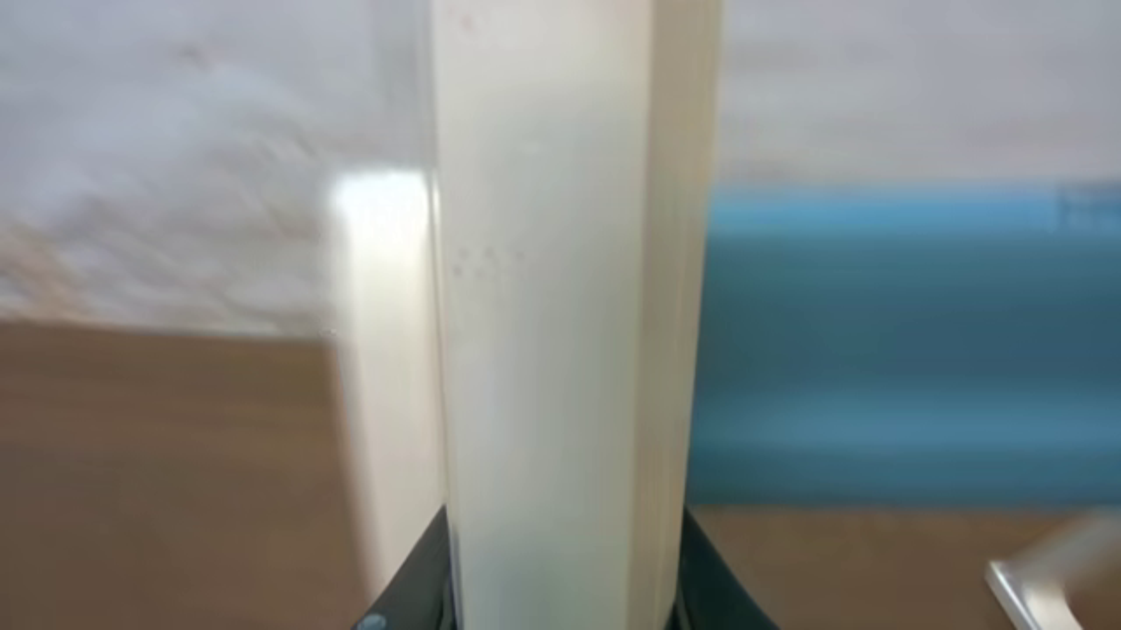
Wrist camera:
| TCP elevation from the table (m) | 0.237 |
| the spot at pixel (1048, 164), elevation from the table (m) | 0.173 |
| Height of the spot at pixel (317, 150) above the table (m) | 0.182 |
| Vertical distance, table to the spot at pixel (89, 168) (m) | 0.167 |
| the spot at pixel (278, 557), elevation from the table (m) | 0.000 |
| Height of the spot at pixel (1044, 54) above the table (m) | 0.240 |
